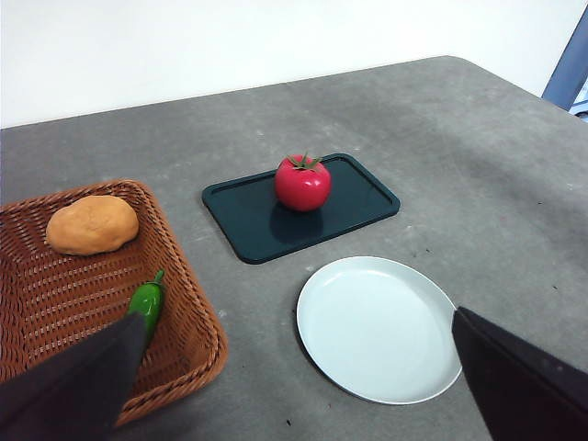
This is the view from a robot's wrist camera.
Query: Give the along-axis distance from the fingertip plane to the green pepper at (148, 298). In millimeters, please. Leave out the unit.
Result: 261
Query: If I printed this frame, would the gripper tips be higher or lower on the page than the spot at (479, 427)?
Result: higher
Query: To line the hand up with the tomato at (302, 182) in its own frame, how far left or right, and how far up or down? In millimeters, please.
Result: right by 1, down by 75
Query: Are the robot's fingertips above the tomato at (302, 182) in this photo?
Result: no
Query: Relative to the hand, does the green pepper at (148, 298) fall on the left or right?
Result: left
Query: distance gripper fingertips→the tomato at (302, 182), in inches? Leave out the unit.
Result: 17.3
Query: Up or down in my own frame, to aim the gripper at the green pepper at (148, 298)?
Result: down
